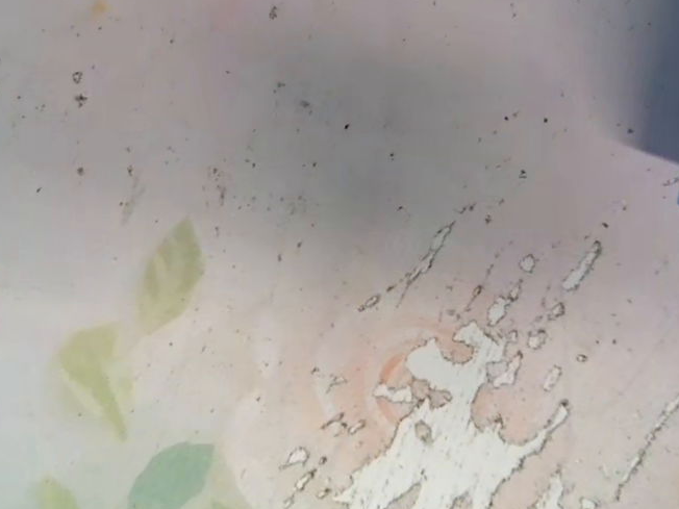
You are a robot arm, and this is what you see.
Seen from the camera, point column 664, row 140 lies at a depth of 0.20 meters.
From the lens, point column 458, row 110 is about 0.21 meters away.
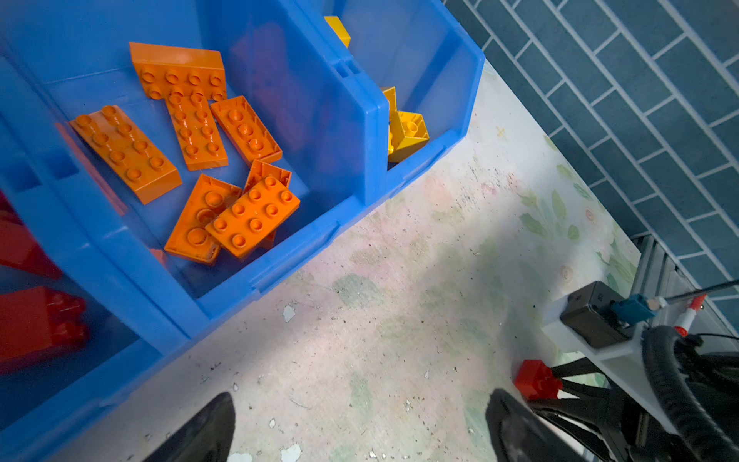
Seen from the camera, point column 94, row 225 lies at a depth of 0.09 meters.
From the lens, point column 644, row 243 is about 0.52 meters away.
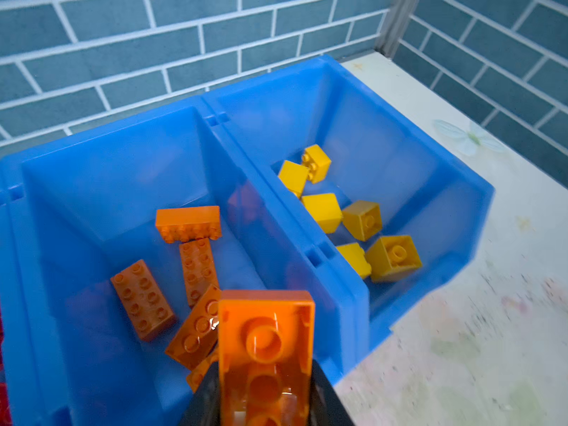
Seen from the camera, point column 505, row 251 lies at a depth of 0.32 meters.
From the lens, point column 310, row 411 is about 0.08 meters away.
